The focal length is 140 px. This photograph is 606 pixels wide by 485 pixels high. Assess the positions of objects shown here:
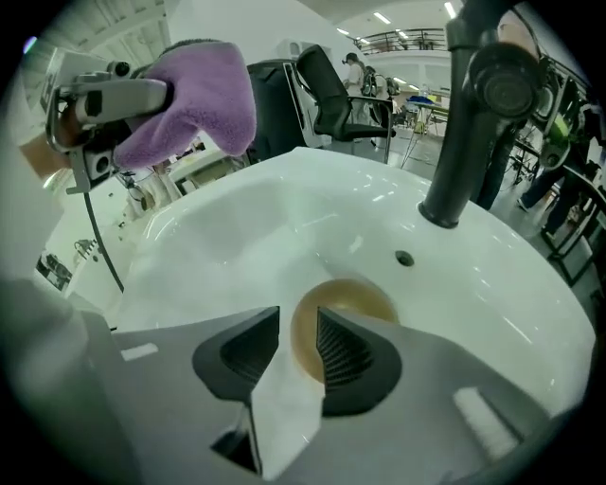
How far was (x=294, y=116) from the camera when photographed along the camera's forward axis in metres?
1.01

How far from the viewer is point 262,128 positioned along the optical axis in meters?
0.98

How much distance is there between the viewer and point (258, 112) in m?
0.89

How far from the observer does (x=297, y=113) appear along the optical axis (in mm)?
994

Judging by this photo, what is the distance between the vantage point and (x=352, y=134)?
2.564 feet

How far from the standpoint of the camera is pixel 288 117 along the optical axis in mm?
991

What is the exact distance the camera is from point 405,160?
4.732ft

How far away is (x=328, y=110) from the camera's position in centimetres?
84.3

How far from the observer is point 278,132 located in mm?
1037
